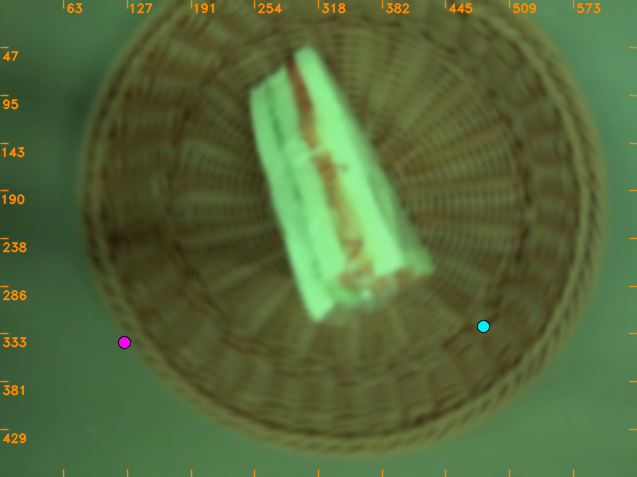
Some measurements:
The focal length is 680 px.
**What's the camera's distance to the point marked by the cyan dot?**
Around 415 millimetres.

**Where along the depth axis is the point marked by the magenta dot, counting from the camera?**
Around 470 millimetres.

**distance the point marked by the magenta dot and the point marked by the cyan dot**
Around 239 millimetres.

